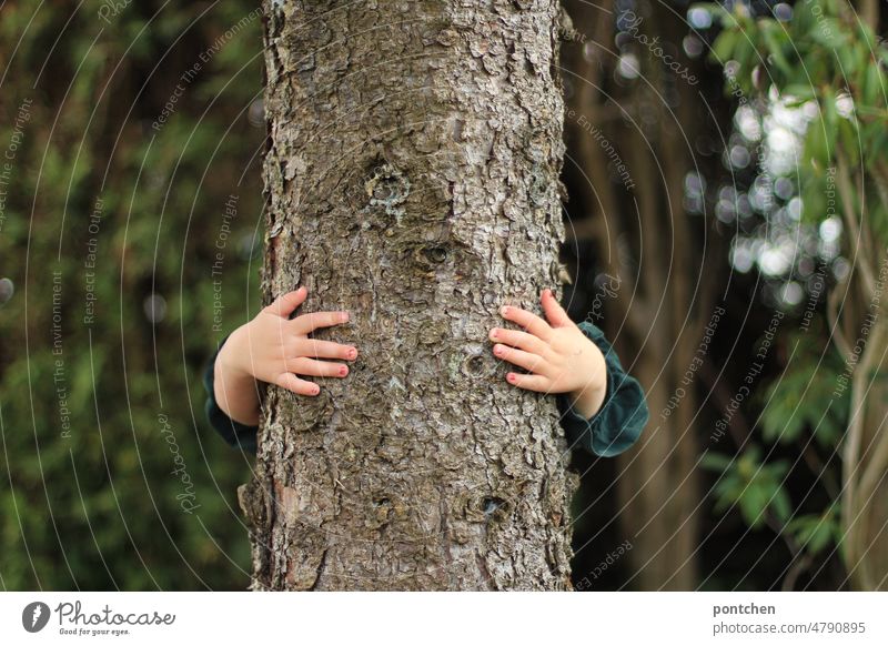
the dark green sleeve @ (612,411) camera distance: 104 cm
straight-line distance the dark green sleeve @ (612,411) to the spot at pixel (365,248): 30 cm
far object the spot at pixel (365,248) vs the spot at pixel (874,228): the spot at pixel (874,228)
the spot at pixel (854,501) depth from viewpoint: 148 cm
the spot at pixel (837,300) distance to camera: 150 cm
